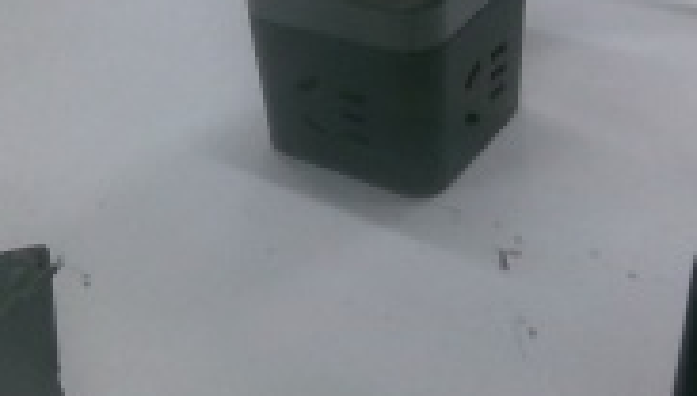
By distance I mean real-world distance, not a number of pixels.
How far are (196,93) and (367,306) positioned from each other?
120mm

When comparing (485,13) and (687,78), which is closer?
(485,13)

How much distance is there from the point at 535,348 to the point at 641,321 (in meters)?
0.03

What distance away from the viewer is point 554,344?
0.18m

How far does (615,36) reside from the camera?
287 mm

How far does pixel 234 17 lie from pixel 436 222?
0.15 metres

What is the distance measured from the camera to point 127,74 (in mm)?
297

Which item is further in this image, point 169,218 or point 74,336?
point 169,218

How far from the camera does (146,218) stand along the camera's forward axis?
230mm

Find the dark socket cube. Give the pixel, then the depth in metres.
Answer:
(390,43), 0.200 metres

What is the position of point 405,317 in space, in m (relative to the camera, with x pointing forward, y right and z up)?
(0.193, 0.013, -0.028)

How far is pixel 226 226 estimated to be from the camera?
0.23m

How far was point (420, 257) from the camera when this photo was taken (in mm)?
209

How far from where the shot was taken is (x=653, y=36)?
0.28 m

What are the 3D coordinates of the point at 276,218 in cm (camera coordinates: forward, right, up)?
(22.5, -2.0, -0.6)

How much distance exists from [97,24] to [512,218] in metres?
0.20

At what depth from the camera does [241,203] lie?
0.23 meters

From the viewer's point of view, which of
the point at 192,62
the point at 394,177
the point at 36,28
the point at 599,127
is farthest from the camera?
the point at 36,28
